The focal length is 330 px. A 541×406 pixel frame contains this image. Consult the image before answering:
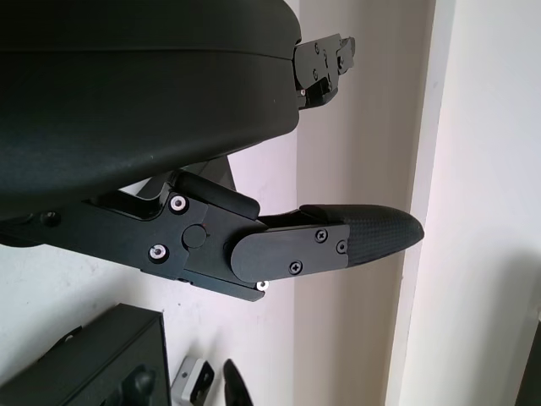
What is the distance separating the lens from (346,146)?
1.719ft

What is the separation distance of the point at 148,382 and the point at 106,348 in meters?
0.043

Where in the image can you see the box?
[102,364]

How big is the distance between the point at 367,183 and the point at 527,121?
23.6 centimetres

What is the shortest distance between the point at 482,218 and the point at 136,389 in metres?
0.523

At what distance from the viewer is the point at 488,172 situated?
49.1 cm

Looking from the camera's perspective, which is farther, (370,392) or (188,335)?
(370,392)

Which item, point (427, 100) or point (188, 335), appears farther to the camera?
point (427, 100)

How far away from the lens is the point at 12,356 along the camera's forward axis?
0.500 ft

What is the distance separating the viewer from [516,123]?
0.468 metres

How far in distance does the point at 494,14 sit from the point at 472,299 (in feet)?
1.406

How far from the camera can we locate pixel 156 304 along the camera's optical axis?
0.252m

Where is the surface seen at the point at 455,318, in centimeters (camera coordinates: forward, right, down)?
(56.3, 31.5, 20.3)

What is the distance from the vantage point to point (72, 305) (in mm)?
180

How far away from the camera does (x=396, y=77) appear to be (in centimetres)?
47.6

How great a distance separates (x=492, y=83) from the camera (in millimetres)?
459

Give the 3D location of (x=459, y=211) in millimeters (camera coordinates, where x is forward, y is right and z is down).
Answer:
(512, 293, 19)
